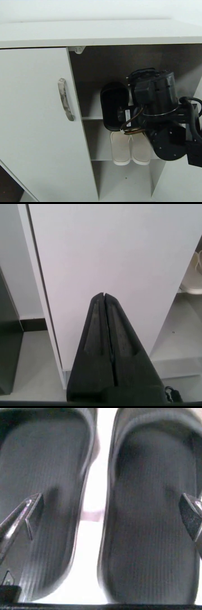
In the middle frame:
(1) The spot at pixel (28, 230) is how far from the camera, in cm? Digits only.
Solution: 21.6
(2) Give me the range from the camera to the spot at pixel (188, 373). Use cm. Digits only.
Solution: 58.0
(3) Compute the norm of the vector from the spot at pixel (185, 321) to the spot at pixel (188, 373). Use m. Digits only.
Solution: 0.160
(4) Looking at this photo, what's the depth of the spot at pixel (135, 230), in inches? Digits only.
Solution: 9.4
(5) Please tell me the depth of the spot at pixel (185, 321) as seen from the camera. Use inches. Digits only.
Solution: 23.3
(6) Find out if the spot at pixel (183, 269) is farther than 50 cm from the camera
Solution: Nope.
